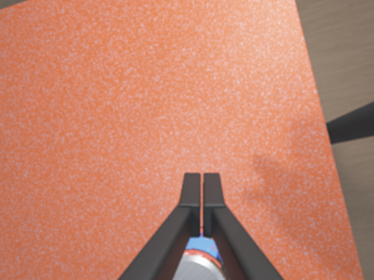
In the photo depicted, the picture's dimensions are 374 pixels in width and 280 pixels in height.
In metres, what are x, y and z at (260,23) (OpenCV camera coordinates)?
(0.114, -0.179, 0.339)

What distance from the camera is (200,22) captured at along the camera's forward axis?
1.184 ft

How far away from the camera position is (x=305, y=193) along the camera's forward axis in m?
0.298

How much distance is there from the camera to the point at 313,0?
1105 mm

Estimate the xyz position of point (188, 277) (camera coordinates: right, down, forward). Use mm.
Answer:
(2, 137, 215)

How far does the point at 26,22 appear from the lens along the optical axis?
0.437 meters

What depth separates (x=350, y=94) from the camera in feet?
3.341

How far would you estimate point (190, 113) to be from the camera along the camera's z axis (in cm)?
34.8

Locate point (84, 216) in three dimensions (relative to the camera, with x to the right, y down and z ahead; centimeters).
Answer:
(-16.9, 12.6, 36.8)

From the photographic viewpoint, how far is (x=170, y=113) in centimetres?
35.5

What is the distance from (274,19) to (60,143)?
15.97 inches

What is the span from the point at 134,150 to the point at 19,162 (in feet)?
0.716

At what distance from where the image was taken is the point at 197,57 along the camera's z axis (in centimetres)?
35.5

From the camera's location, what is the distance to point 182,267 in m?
0.218

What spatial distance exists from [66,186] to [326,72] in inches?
46.88

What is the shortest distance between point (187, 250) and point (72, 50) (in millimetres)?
387
